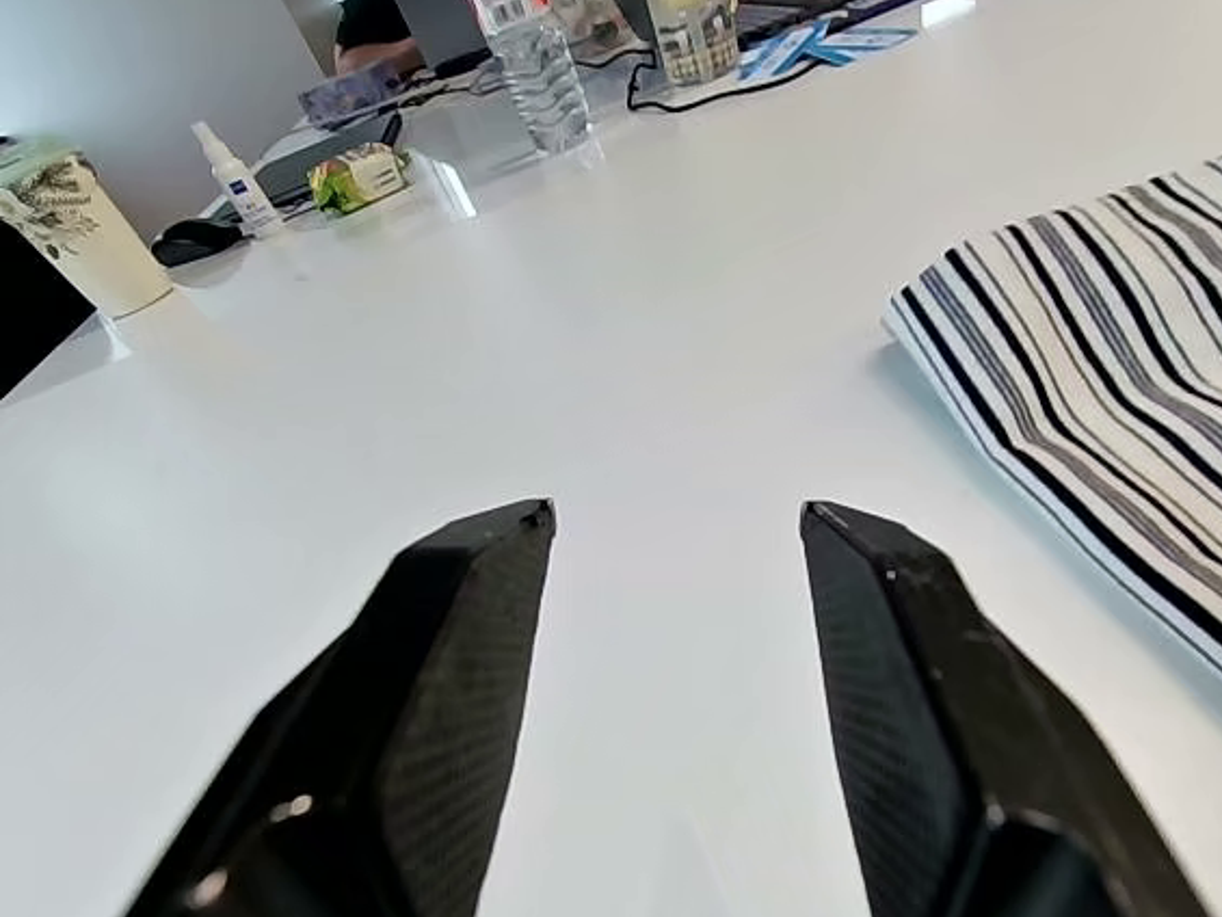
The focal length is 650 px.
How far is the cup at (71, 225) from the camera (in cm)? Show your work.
Physical span: about 7.5 cm
Edges: (40, 248), (109, 199)
Apparent span = sqrt((109 - 40)^2 + (248 - 199)^2) = 85 px
Distance = focal length * physical span / apparent span = 650 * 7.5 / 85 = 57.4 cm
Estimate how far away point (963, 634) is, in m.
0.063
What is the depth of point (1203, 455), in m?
0.180
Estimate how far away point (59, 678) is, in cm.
26.0
